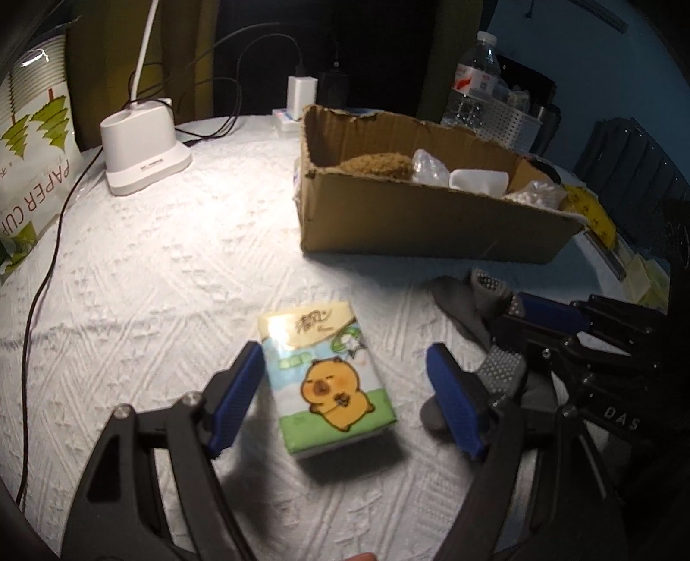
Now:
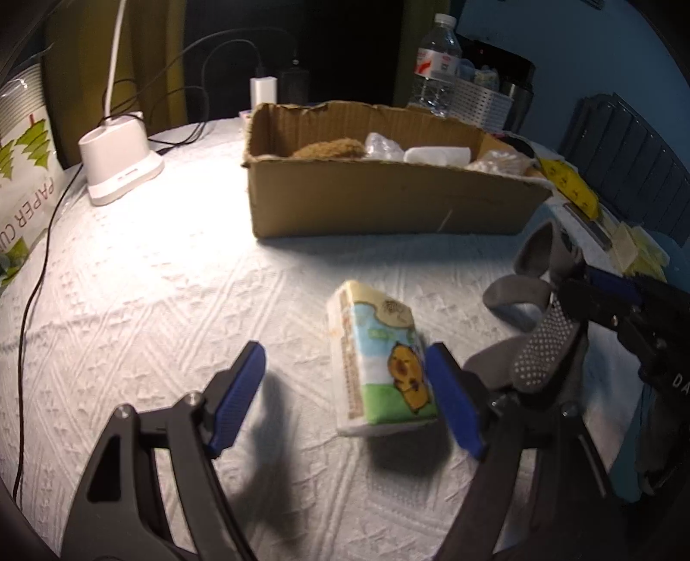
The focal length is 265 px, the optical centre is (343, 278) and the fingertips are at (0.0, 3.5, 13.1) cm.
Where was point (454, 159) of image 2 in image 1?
[494, 184]
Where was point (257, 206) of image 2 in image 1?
[312, 220]
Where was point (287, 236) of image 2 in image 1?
[335, 252]
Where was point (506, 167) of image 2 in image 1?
[545, 198]
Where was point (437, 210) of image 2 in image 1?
[482, 238]
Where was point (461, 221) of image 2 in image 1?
[502, 249]
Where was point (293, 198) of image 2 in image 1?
[352, 215]
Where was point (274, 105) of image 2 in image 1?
[320, 108]
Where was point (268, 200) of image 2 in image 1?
[323, 214]
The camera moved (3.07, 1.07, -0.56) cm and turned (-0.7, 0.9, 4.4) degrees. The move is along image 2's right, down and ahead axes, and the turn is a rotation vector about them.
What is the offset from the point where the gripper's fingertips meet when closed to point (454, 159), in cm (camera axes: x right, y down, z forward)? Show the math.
Match in image 1: (494, 184)
Lens distortion: too large to triangulate
Depth by eye ≈ 23.3 cm
Right of the camera ≈ 11.3 cm
Down from the camera ≈ -12.1 cm
Offset = (right, down, depth) - fingertips = (11.3, -12.1, 23.3) - (0.0, 3.5, 13.1) = (11.3, -15.6, 10.2) cm
Between the fingers? no
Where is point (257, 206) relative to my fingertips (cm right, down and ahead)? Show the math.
Match in image 1: (312, 220)
Lens distortion: too large to triangulate
Depth by eye ≈ 15.5 cm
Right of the camera ≈ -5.3 cm
Down from the camera ≈ -4.5 cm
Offset = (right, down, depth) - fingertips = (-5.3, -4.5, 15.5) - (0.0, 3.5, 13.1) = (-5.3, -8.0, 2.4) cm
Between the fingers? no
